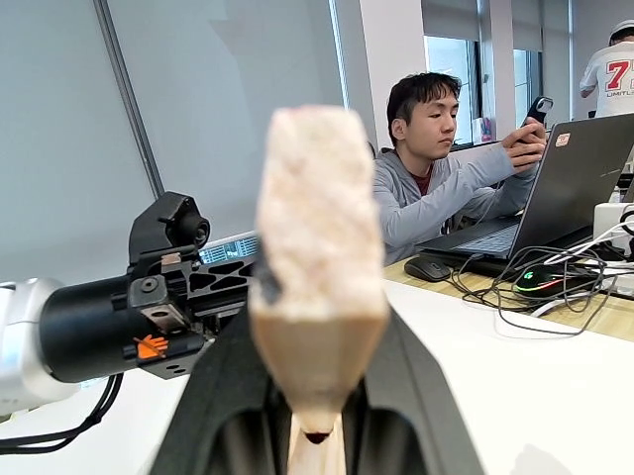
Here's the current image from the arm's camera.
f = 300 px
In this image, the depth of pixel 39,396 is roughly 13.8cm.
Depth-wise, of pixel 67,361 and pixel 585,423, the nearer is pixel 67,361.
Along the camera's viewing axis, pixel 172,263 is 14.0cm out.
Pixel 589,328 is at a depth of 38.1cm.
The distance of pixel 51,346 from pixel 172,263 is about 6.6cm.
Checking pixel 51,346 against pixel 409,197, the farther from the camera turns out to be pixel 409,197.
